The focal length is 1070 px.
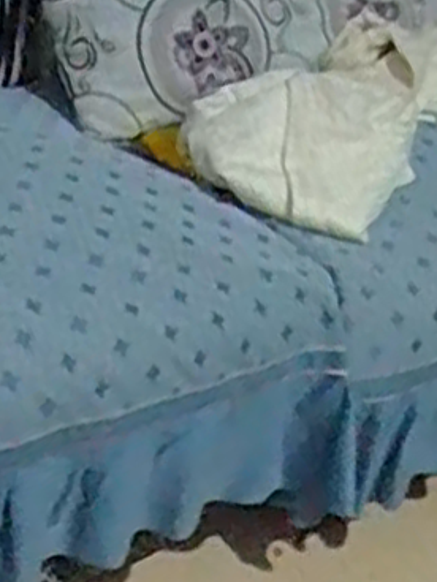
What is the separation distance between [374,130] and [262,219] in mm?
217

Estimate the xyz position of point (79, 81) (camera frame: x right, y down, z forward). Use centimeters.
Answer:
(-18.3, -27.7, 140.7)

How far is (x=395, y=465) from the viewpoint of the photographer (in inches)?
51.55

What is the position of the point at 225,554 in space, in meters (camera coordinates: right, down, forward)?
(0.009, 0.345, 1.401)

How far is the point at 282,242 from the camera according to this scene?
1.242 metres

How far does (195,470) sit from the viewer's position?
3.739ft

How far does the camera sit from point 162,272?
3.638ft

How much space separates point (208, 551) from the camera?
1.398 meters

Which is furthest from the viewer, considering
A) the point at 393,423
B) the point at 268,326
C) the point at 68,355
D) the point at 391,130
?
the point at 391,130

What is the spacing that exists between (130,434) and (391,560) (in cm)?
50.1

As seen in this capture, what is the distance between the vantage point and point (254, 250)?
1.208m

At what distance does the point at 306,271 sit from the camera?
1221 mm

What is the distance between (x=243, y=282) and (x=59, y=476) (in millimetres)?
289

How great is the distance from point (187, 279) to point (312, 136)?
314 mm

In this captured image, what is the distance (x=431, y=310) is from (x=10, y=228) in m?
0.496

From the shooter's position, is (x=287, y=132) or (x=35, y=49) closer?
(x=287, y=132)

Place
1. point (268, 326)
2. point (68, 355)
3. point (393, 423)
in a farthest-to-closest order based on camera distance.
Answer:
point (393, 423) > point (268, 326) > point (68, 355)

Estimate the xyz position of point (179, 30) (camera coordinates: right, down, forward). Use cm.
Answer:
(-5.1, -34.4, 140.8)

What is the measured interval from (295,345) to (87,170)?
0.306 metres

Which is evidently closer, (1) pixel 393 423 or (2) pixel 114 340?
(2) pixel 114 340

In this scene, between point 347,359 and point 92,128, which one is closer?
point 347,359

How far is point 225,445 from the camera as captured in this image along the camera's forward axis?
1.152 metres

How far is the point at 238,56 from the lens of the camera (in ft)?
4.823
